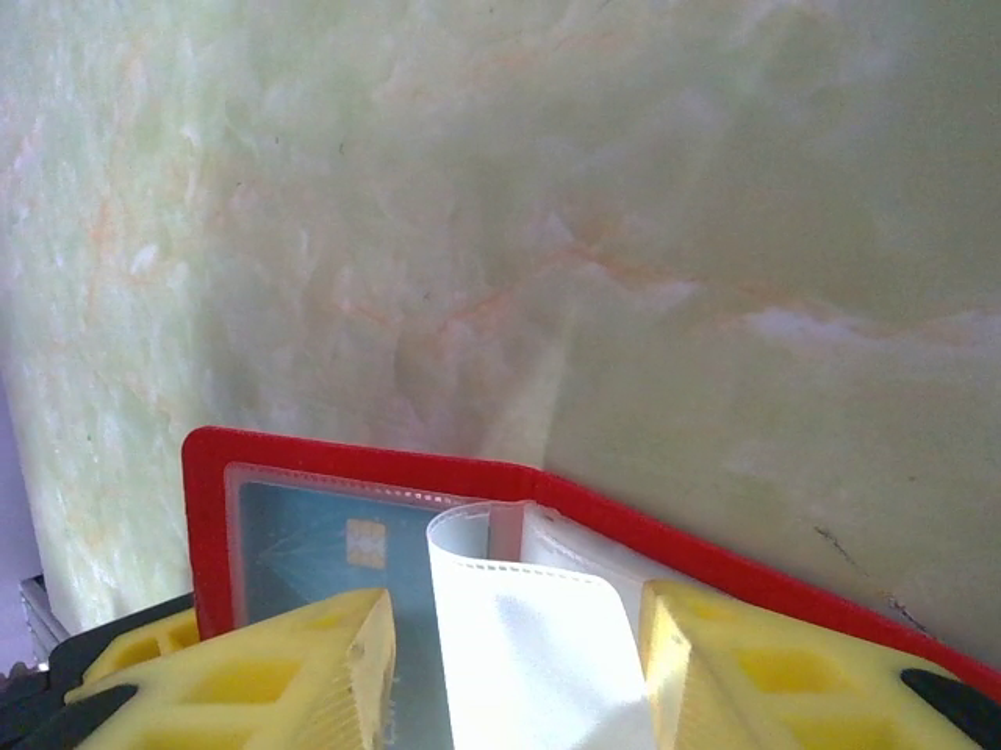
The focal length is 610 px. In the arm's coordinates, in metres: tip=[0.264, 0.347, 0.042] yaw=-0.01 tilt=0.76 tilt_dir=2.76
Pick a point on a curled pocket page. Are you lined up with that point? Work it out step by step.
Curled pocket page: at (543, 675)
Spot straight below the gripper: (541, 597)
Offset right in the image ≈ 0.001 m
Offset up in the image ≈ -0.013 m
Image right, in the arm's axes = (cos(yaw), sin(yaw)) = (cos(-0.01), sin(-0.01)) = (1.000, -0.010)
Image up, in the arm's axes = (-sin(yaw), cos(yaw)) = (0.010, 1.000)
Move = offset right × image right + offset up × image up = 0.001 × (1.000, -0.010) + (-0.013) × (0.010, 1.000) = (0.001, -0.013) m
Goal = tip + move = (0.264, 0.347) + (0.001, -0.013) = (0.265, 0.334) m
Length of the move = √(0.001² + (-0.013)²) = 0.013 m
Lined up (within 0.02 m)? 0.013 < 0.02, so yes
